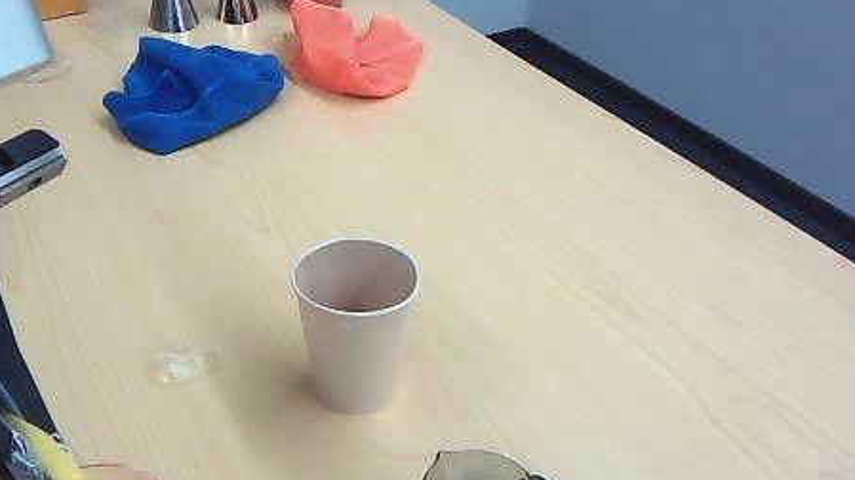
Quick one: the cup narrower than 0.04 m? Return JSON.
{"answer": false}

To get to the blue cloth near [183, 94] in this view, which way must the cup slide, left or right? Return JSON.
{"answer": "left"}

When the orange cloth near [374, 61] is moved to the blue cloth near [183, 94], does it go right or left in the photo? Return JSON.
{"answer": "left"}

To place the cup at the blue cloth near [183, 94], would a person move it down or up in the picture? Return JSON.
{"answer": "up"}

With the orange cloth near [374, 61] as the reference, is the cup down or up on screen? Return JSON.
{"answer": "down"}

Is the blue cloth near [183, 94] at a larger or smaller distance from the camera than the cup? Say farther or closer. Return JSON.
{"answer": "farther"}

The orange cloth near [374, 61] is the target. Does the cup need to go farther from the camera or closer to it to reach it? Answer with one word. Return JSON.
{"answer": "farther"}

